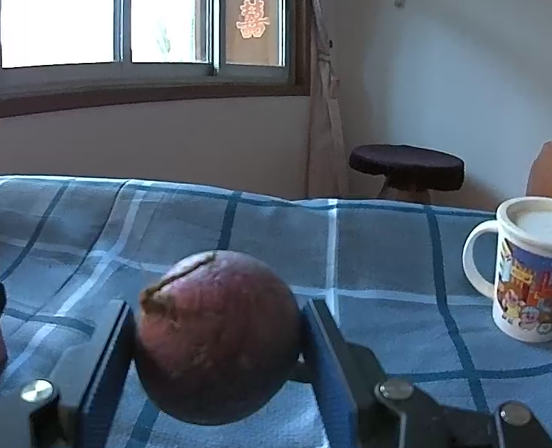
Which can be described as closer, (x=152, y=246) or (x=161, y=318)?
(x=161, y=318)

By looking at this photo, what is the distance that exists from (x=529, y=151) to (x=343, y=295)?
2.22 metres

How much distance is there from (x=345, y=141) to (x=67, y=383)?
2.73 meters

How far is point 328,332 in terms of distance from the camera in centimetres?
10.4

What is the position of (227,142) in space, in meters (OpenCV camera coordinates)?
(-0.227, -0.385, 1.949)

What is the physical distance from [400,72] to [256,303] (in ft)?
8.43

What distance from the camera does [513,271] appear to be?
0.29m

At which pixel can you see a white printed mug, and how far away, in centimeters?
(538, 272), 26.9 centimeters

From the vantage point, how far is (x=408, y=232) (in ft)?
1.30

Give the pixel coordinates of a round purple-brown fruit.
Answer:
(218, 337)

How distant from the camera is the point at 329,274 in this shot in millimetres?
378

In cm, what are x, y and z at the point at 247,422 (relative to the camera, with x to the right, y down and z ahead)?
(-1.3, 11.3, 22.0)

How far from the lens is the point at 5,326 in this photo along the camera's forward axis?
272 millimetres

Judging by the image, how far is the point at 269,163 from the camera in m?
2.26

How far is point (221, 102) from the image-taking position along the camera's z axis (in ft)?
6.09

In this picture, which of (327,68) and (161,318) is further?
(327,68)

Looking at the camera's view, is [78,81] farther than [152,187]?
Yes

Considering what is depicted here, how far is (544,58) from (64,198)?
2.39 m

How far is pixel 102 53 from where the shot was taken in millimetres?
1402
